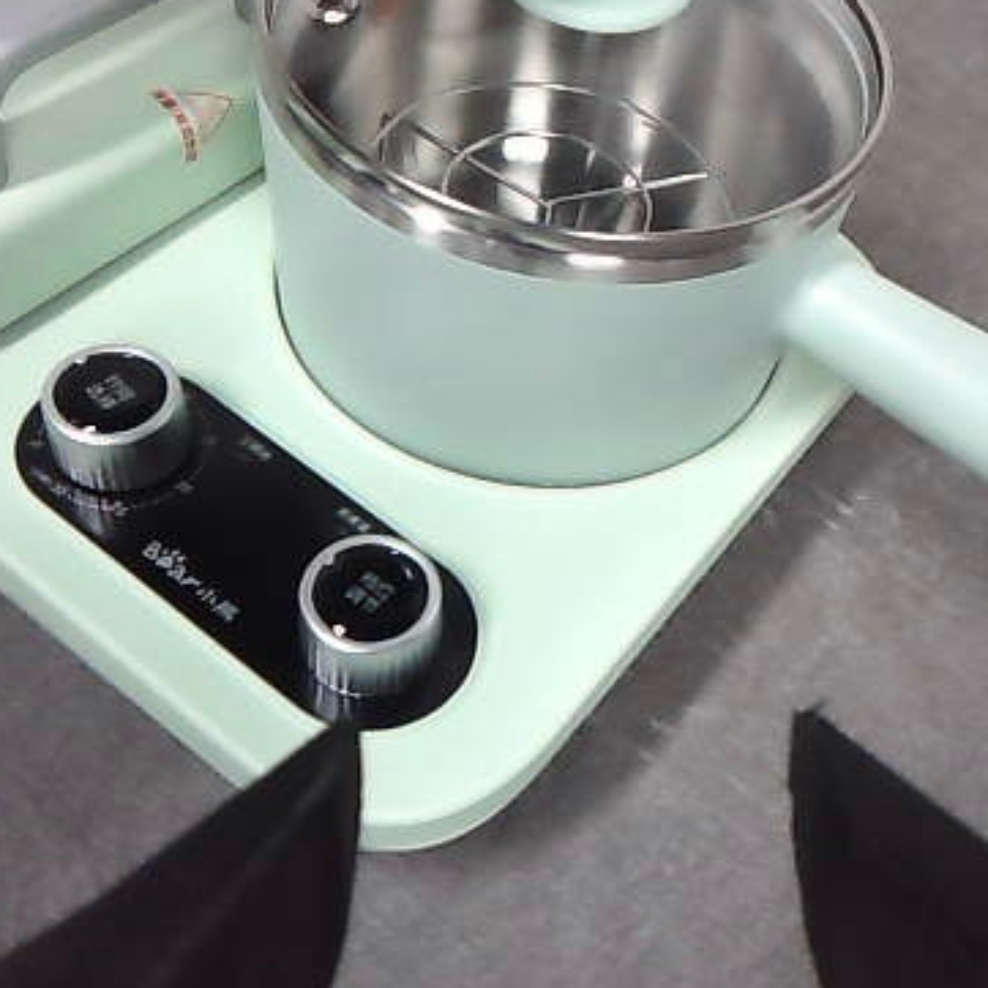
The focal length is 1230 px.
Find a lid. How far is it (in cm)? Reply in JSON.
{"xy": [451, 69], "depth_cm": 34.7}
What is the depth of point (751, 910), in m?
0.326
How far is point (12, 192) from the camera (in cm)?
32.1
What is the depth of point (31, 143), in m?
0.324
